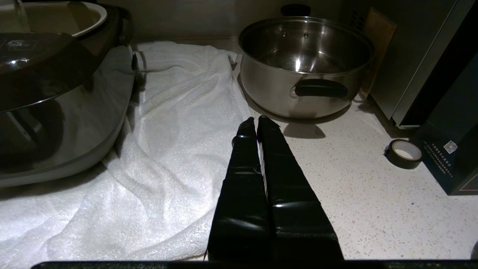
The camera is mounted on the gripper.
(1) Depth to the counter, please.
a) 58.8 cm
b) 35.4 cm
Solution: b
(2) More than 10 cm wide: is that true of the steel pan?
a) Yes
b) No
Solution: a
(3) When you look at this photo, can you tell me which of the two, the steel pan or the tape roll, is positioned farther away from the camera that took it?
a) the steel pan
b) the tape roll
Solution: a
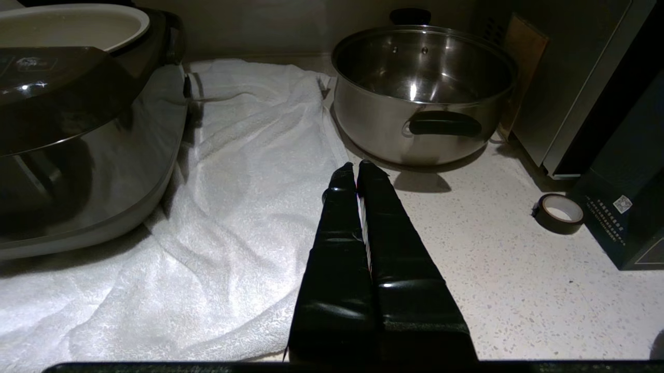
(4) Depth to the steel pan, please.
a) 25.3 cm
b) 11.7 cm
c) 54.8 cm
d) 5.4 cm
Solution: c
